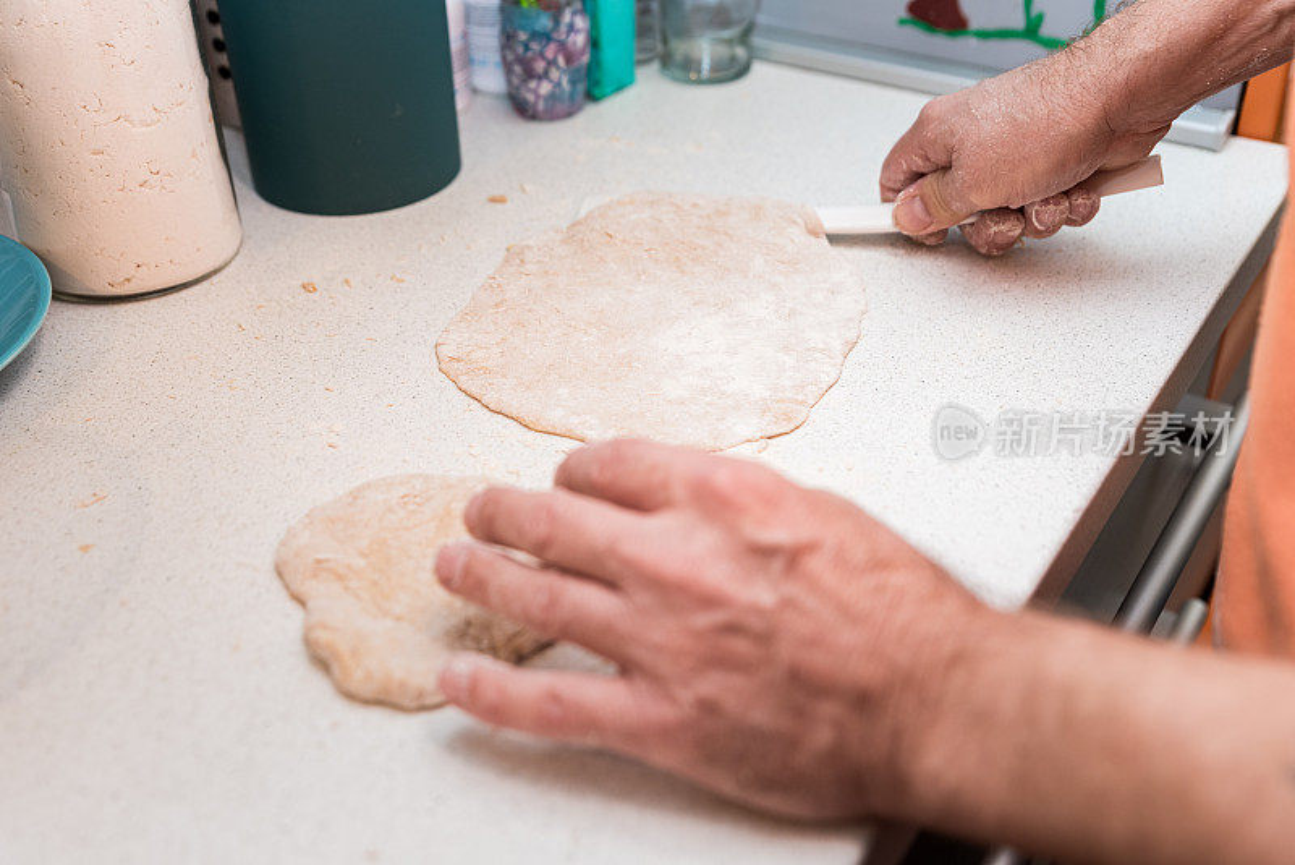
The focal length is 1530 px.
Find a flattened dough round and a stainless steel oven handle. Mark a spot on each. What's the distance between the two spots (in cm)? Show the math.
Flattened dough round: pixel (662, 323), depth ≈ 68.2 cm
Stainless steel oven handle: pixel (1184, 528), depth ≈ 72.0 cm
Gap in the image plane ≈ 26.4 cm
Depth gap = 72.0 − 68.2 = 3.8 cm
Total distance = √(gap in the image plane² + depth gap²) = √(26.4² + 3.8²) = 26.7 cm
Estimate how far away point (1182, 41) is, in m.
0.670
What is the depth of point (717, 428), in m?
0.625
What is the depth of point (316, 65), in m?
0.719
